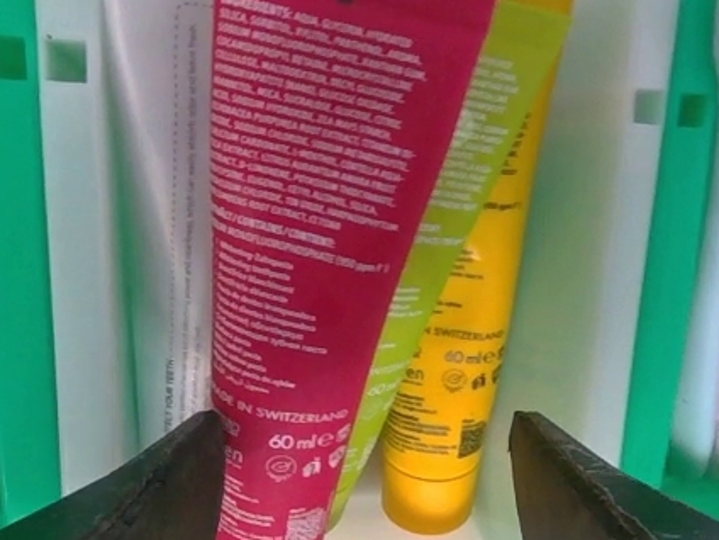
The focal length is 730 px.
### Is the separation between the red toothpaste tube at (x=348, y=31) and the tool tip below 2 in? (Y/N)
N

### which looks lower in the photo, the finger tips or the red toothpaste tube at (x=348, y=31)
the finger tips

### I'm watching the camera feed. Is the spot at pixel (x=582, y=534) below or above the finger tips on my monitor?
below

